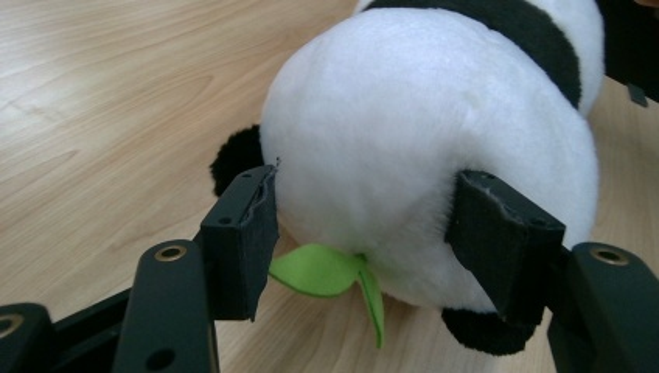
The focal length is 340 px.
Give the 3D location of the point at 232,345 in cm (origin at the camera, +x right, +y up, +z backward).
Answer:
(-4.0, -6.6, -13.9)

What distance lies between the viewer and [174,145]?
192mm

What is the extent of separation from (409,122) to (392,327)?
113 mm

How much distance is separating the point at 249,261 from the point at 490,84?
0.08m

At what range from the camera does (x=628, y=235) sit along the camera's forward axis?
25.4cm

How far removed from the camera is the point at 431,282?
10.1 cm

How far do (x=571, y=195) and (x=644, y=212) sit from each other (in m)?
0.26

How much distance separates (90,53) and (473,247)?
0.26 metres

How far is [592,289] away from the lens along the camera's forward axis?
0.171ft

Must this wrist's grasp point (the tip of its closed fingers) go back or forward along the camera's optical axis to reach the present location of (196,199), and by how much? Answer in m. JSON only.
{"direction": "forward", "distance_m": 0.064}

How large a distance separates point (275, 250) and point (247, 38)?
19.1cm

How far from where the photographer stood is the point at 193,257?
66mm

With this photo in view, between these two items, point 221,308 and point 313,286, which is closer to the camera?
point 221,308

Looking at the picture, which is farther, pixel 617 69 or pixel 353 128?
pixel 617 69

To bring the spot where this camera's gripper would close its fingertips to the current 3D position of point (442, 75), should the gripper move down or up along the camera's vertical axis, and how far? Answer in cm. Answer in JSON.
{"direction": "up", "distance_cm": 3.1}

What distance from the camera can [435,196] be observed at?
9.0 centimetres

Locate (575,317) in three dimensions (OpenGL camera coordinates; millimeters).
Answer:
(43, -23, -58)

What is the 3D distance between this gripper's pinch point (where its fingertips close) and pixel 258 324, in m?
0.08

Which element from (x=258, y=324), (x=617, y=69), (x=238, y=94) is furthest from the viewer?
(x=617, y=69)

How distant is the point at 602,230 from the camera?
249 mm

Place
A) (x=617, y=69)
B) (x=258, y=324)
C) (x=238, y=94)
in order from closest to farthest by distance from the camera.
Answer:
(x=258, y=324) < (x=238, y=94) < (x=617, y=69)

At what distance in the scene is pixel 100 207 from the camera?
159 mm

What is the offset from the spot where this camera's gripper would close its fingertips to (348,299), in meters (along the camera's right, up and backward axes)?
(0.000, -0.053, -0.053)

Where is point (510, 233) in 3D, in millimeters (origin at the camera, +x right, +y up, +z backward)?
(36, -9, -67)

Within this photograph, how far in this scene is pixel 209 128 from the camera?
0.21 metres

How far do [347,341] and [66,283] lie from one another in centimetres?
12.1

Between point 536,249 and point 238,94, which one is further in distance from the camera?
point 238,94
